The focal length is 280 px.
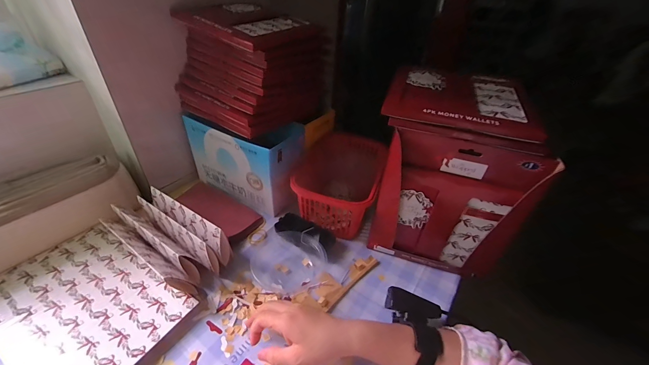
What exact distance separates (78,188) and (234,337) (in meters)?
0.36

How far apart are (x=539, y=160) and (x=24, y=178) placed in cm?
76.0

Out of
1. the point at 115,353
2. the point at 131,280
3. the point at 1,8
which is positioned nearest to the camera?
the point at 115,353

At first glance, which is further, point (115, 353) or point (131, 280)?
point (131, 280)

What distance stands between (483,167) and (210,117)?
453 mm

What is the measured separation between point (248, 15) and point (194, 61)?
12.9 centimetres

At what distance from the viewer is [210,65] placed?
0.50 m

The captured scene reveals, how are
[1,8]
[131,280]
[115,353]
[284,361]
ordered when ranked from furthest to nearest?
[1,8]
[131,280]
[115,353]
[284,361]

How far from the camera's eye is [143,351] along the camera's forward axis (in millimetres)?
355

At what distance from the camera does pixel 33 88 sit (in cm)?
47.8

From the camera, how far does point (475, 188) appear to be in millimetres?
398

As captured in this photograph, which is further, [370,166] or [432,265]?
[370,166]

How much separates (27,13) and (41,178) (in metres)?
0.29

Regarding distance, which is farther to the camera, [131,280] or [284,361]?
[131,280]

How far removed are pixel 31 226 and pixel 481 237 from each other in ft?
2.31

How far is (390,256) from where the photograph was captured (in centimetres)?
50.9

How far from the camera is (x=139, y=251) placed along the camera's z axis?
407 mm

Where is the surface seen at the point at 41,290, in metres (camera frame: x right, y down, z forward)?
(-0.409, 0.155, 0.407)

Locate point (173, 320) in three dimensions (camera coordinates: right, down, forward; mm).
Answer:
(-207, 189, 386)

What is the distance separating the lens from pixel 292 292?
440 millimetres

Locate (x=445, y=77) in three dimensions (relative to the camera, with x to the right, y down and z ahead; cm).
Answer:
(19.2, -16.5, 44.5)

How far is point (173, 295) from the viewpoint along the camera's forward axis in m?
0.41

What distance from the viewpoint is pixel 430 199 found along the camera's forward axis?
0.41m
